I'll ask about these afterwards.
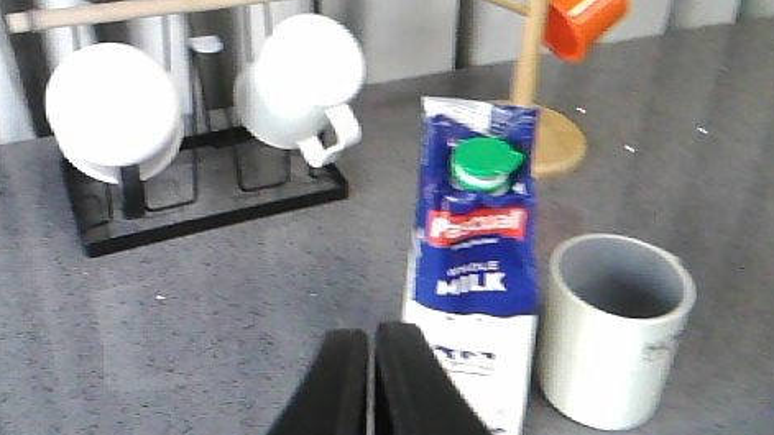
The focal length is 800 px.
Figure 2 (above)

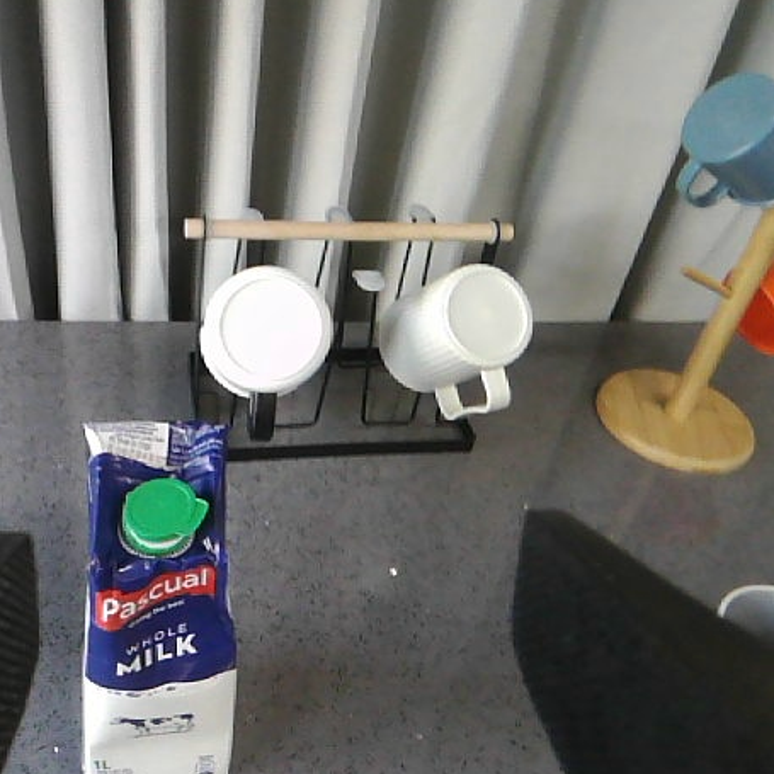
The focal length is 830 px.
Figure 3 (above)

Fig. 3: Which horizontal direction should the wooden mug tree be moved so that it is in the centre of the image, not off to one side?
left

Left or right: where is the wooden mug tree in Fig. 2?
right

